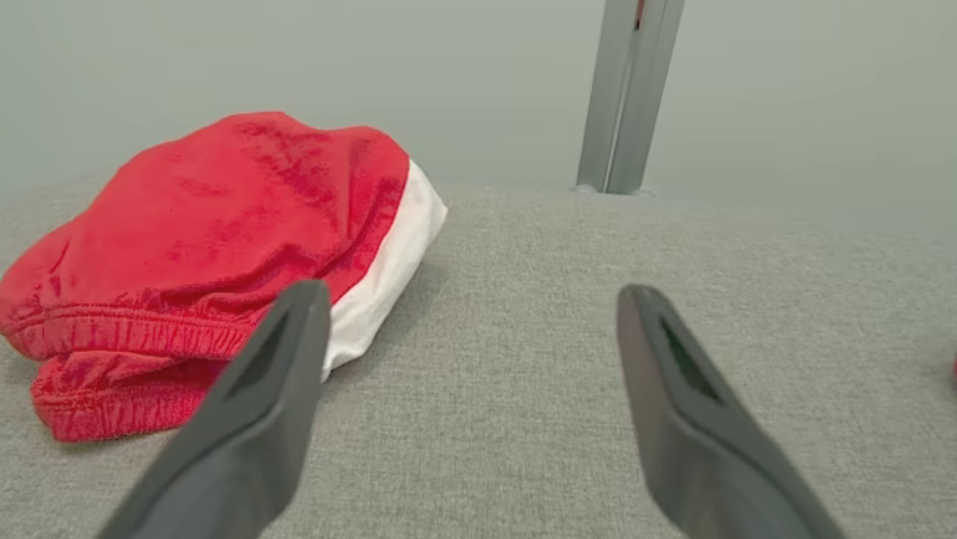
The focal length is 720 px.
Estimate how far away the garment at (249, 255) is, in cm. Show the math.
True size ≈ 17.6 cm
Edge pixels: (17, 349), (428, 184)
Apparent size = sqrt((428 - 17)^2 + (349 - 184)^2) = 443 px
Distance from the camera = focal length * true size / apparent size = 720 * 17.6 / 443 = 28.6 cm
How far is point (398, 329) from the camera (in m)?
0.314
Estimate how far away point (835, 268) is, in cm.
39.4
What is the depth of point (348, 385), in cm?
28.3
